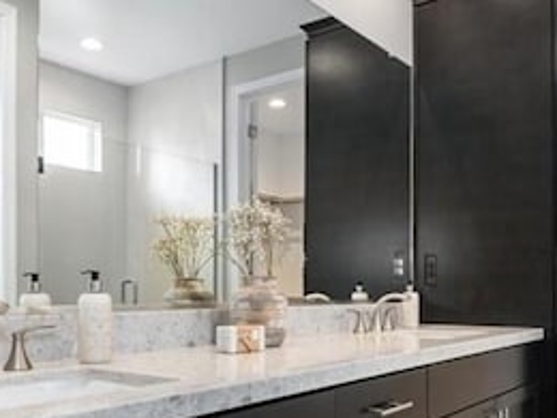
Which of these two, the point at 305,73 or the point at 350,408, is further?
the point at 305,73

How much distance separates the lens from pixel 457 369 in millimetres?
1838

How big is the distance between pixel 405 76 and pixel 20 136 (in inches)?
76.8

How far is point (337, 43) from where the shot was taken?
8.55 ft

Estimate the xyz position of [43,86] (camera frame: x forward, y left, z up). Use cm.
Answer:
(160, 57, 29)

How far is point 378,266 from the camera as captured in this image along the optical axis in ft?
9.03

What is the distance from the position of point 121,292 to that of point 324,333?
949 millimetres

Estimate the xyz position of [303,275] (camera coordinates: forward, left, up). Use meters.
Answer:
(2.40, -0.10, -0.27)

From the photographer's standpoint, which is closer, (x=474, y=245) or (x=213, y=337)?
(x=213, y=337)

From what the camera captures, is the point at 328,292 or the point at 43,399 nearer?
the point at 43,399

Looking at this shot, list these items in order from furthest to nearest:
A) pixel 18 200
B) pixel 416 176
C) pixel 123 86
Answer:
pixel 416 176 > pixel 123 86 > pixel 18 200

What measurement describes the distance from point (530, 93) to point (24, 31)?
1.96 m

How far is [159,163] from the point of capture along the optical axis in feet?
6.13

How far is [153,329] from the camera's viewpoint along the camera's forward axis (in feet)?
5.67

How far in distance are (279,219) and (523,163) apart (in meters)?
1.11

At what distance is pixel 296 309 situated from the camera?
7.57ft

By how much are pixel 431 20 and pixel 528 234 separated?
3.62 feet

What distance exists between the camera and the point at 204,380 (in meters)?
1.11

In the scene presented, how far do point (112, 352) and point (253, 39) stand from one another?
1.21 meters

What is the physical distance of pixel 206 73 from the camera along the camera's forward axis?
207cm

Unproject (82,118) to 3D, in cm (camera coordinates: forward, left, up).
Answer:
(168, 51, 22)

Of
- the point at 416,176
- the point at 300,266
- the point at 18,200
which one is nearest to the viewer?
the point at 18,200

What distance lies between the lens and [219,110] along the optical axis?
210 cm
